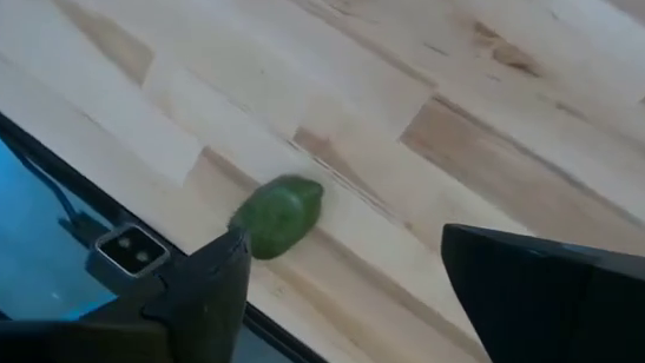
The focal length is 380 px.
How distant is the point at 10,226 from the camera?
37.2cm

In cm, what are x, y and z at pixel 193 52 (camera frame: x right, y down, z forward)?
(-9.8, -9.9, 28.6)

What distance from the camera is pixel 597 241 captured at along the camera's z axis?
0.253 m

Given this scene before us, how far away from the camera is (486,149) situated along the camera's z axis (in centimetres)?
25.5

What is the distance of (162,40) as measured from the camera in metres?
0.290

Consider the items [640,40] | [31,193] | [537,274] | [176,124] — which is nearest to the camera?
[537,274]

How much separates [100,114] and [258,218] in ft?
0.576

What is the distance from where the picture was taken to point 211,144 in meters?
0.299

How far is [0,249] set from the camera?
1.258ft

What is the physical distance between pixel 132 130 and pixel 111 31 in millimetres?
80

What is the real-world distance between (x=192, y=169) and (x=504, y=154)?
0.233 m

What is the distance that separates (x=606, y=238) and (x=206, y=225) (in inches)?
11.43

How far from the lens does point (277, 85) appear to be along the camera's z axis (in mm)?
277

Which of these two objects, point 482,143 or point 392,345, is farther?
point 392,345

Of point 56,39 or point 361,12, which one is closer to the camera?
point 361,12

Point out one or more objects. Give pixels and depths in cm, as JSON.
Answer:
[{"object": "avocado", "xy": [276, 217], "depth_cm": 26.2}]

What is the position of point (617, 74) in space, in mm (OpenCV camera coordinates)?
(177, -64, 230)

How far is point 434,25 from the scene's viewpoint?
0.804 ft
